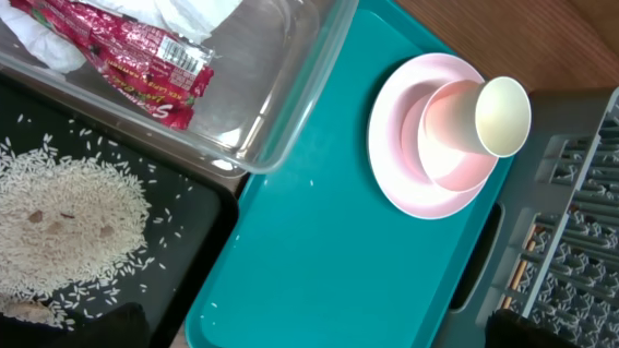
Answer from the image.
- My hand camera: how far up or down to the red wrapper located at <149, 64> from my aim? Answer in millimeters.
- Up 46 millimetres.
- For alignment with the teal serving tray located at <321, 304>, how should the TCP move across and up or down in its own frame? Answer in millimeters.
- Right 3 millimetres, down 213 millimetres.
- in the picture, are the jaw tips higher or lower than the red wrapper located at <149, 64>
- Lower.
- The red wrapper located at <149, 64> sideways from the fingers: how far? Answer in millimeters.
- Left 124 millimetres.
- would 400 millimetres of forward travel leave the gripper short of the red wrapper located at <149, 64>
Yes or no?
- No.
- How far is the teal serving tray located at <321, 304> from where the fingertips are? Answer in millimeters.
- 317 millimetres.
